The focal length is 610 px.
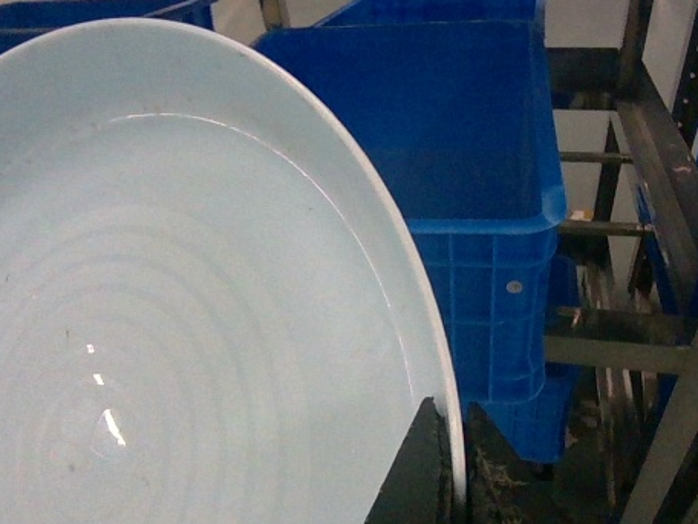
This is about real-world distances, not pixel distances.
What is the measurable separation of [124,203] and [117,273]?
1.6cm

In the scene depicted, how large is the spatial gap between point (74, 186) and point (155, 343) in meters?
0.045

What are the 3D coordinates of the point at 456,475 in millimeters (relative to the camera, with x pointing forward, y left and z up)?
(83, -15, -30)

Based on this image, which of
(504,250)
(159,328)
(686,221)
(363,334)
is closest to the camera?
(363,334)

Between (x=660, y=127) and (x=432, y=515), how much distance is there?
1.019 meters

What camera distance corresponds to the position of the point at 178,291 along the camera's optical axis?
0.443 feet

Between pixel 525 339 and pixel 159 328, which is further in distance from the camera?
pixel 525 339

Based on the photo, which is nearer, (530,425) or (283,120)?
(283,120)

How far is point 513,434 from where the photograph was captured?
2.925 ft

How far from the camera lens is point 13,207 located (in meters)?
0.157

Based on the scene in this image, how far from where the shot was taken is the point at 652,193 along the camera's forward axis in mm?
777

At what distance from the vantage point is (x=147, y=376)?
0.443 ft

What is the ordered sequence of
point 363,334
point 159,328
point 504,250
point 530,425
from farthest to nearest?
point 530,425 → point 504,250 → point 159,328 → point 363,334

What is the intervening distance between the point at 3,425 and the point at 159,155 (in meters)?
0.073

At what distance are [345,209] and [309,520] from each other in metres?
0.057

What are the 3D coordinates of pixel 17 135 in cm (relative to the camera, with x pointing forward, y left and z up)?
(15.1, 7.8, 3.0)

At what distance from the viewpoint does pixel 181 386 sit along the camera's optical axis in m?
0.130

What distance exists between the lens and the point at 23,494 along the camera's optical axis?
0.459ft

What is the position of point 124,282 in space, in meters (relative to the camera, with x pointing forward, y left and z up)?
(0.143, 0.051, -0.005)

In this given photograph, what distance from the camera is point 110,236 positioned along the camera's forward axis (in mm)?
146

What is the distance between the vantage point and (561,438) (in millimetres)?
879

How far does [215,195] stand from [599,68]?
1152mm

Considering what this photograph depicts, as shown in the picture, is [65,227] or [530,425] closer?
[65,227]
